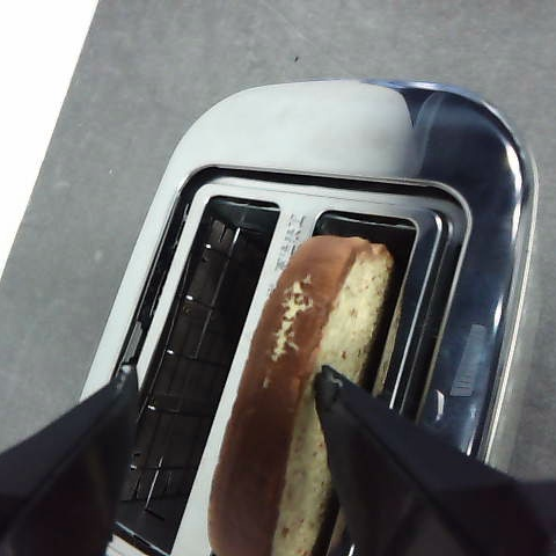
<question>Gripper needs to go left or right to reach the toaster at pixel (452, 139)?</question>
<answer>Right.</answer>
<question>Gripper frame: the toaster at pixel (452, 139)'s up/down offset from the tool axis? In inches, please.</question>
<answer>Up 2.0 in.</answer>
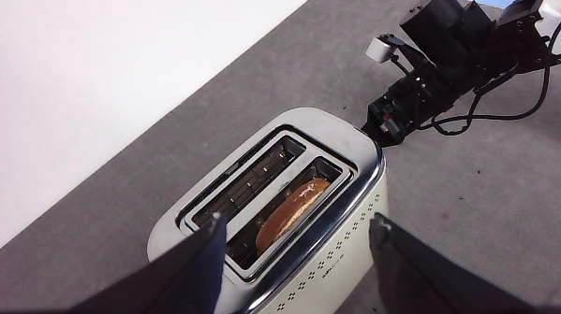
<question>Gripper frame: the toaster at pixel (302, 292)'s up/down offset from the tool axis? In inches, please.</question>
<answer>Down 8.2 in.</answer>
